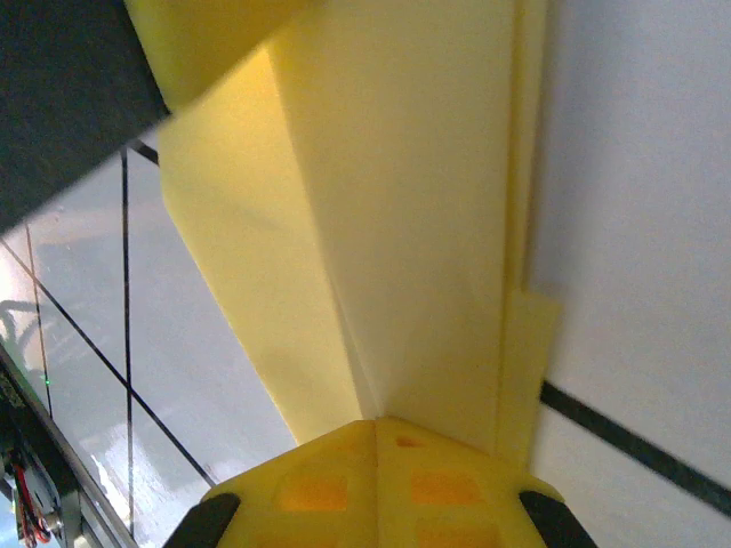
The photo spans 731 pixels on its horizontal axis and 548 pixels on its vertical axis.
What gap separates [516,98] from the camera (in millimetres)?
61

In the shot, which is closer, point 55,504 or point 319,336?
point 319,336

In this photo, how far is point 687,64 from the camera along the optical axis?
1.97 inches

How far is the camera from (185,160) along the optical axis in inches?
4.57

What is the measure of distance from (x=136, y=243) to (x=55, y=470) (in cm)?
21.1

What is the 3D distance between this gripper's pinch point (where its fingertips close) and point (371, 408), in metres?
0.008

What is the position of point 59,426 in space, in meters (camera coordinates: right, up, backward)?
(-0.181, -0.088, -0.265)

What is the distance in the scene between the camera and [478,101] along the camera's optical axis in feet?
0.208

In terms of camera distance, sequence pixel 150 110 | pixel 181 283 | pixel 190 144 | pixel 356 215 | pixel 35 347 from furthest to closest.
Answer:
pixel 35 347 > pixel 181 283 > pixel 190 144 > pixel 356 215 > pixel 150 110

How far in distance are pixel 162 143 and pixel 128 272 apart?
0.181 feet

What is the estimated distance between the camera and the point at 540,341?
0.068 metres

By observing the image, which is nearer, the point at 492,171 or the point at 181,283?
the point at 492,171

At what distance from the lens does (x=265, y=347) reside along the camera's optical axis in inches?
4.48

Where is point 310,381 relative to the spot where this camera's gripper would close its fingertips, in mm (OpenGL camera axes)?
(-15, 10, -12)

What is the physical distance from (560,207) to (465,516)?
0.142 feet

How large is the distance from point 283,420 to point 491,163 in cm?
8.4

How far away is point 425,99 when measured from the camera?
0.223ft

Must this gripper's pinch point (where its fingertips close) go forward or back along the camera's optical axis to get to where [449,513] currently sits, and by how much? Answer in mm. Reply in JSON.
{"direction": "back", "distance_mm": 35}

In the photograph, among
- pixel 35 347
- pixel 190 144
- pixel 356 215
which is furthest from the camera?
pixel 35 347

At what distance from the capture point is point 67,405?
0.244 meters

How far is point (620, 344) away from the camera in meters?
0.061

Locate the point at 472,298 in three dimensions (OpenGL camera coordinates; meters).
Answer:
(0.017, -0.003, -0.072)

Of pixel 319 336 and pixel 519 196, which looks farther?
pixel 319 336

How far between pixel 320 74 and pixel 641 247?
58 millimetres

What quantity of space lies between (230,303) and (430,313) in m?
0.062

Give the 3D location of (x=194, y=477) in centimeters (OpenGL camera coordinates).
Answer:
(-6.1, -7.1, -16.1)

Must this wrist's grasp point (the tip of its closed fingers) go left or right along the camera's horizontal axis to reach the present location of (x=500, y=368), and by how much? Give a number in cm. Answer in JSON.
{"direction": "right", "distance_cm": 2.0}
